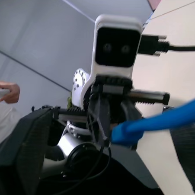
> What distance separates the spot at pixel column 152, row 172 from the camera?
The spot at pixel column 152, row 172 sits about 28.0 centimeters away.
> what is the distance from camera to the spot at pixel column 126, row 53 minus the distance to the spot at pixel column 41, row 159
Roughly 8.2 centimeters farther from the camera.
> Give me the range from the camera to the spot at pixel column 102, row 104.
Roughly 15.0 centimeters from the viewpoint.
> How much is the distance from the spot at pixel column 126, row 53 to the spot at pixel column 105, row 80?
Around 3.2 centimeters, point to point.
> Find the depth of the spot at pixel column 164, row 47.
Depth: 18.0 centimeters.
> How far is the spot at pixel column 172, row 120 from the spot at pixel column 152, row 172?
24.4 centimeters
